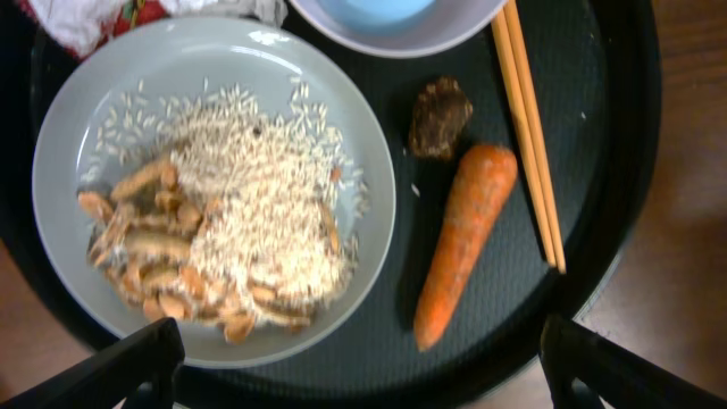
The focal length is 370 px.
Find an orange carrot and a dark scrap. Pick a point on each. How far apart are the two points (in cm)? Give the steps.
Orange carrot: pixel (465, 238), depth ≈ 20.2 cm
Dark scrap: pixel (439, 117), depth ≈ 19.5 cm
Gap across the image ≈ 6.6 cm
Depth gap = 20.2 − 19.5 = 0.7 cm
Distance = √(gap across the image² + depth gap²) = √(6.6² + 0.7²) = 6.6 cm
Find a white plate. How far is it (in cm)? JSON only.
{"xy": [298, 83], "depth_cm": 20.4}
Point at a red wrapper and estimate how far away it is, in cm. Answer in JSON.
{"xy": [78, 21], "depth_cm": 18.1}
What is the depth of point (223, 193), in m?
0.194
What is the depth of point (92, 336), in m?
0.198
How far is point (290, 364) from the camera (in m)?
0.233
